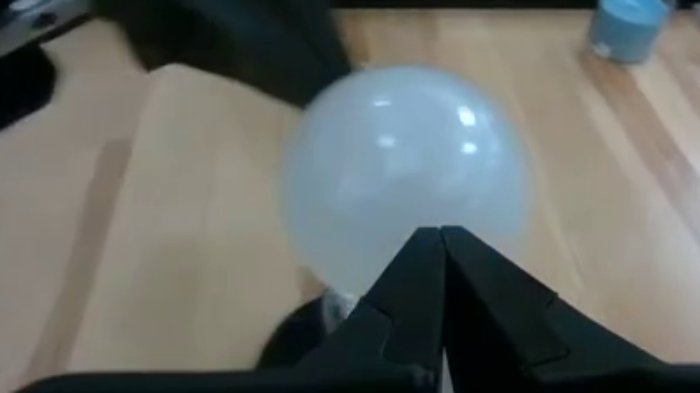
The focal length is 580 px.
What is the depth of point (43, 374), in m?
0.224
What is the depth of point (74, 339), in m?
0.235
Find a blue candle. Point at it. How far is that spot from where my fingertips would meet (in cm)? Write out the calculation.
Where the fingertips would meet: at (455, 250), depth ≈ 10.9 cm
Blue candle: at (637, 4), depth ≈ 40.1 cm
Forward = object depth − fingertip depth = 40.1 − 10.9 = 29.2 cm
Right of the fingertips ≈ 15.6 cm
Down from the fingertips ≈ -12.2 cm
Total distance = √(forward² + right² + down²) = √(29.2² + 15.6² + (-12.2)²) = 35.3 cm
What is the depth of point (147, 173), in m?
0.303
